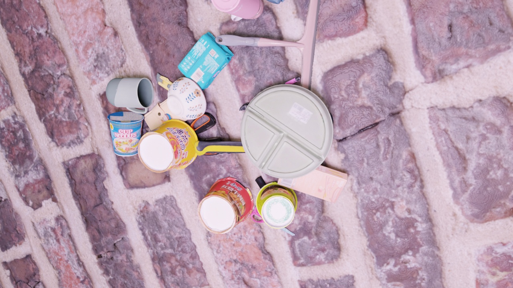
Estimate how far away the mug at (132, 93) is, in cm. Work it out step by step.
Edge pixels: (106, 95), (153, 95)
Real size ≈ 13.4 cm
Size in the image = 153 - 106 = 47 px
Focal length ≈ 370 px
Depth = focal length × real size / size in the image = 370 × 13.4 / 47 = 105.5 cm
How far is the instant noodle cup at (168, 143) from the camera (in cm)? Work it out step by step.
Edge pixels: (138, 143), (197, 143)
Real size ≈ 15.9 cm
Size in the image = 197 - 138 = 59 px
Depth = focal length × real size / size in the image = 370 × 15.9 / 59 = 99.7 cm
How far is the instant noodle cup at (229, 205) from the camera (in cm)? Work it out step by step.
Edge pixels: (242, 184), (208, 230)
Real size ≈ 15.5 cm
Size in the image = √((242 - 208)² + (230 - 184)²) = 57 px
Depth = focal length × real size / size in the image = 370 × 15.5 / 57 = 100.6 cm
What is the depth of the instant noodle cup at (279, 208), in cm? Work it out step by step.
Edge pixels: (276, 181), (276, 228)
Real size ≈ 11.8 cm
Size in the image = 228 - 181 = 47 px
Depth = focal length × real size / size in the image = 370 × 11.8 / 47 = 92.9 cm
